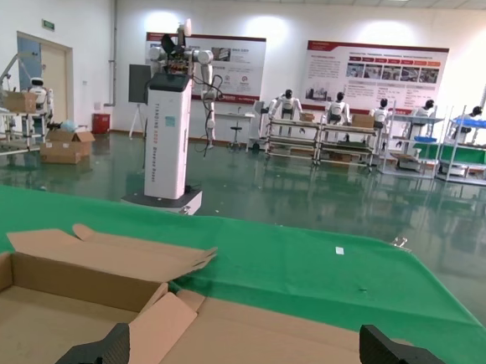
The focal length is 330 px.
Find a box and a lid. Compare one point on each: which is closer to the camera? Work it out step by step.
Box: at (65, 147), depth ≈ 477.1 cm
Lid: at (144, 264), depth ≈ 55.8 cm
Compare the depths: 55.8 < 477.1
Closer: lid
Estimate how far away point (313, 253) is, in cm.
68.7
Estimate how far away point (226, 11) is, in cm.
632.3
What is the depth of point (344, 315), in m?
0.484
